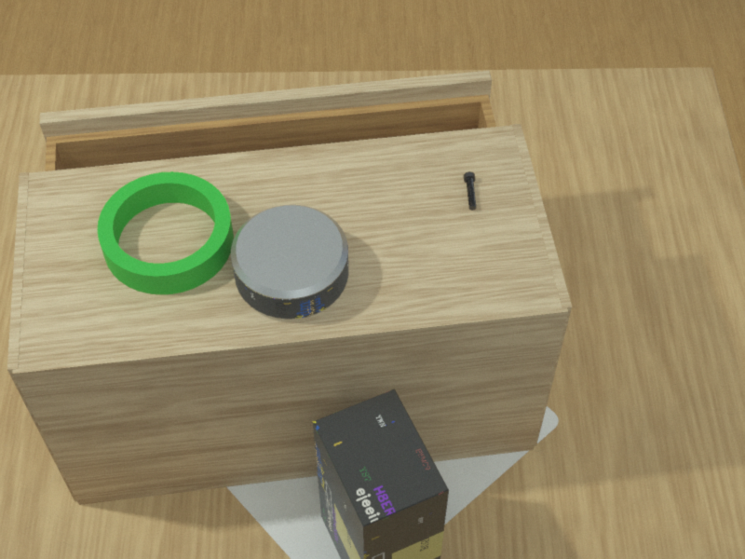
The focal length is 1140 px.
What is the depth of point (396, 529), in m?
0.818
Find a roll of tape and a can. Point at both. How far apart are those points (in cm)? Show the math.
Roll of tape: at (153, 196), depth ≈ 87.9 cm
Can: at (290, 262), depth ≈ 81.4 cm
Difference across the image ≈ 12.2 cm
Depth difference = 87.9 − 81.4 = 6.5 cm
Total distance = √(difference across the image² + depth difference²) = √(12.2² + 6.5²) = 13.8 cm
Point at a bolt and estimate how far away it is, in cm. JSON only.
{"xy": [470, 189], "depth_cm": 88.8}
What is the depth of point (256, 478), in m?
0.986
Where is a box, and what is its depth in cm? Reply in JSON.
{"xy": [379, 483], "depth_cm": 80.6}
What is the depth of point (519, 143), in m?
0.925
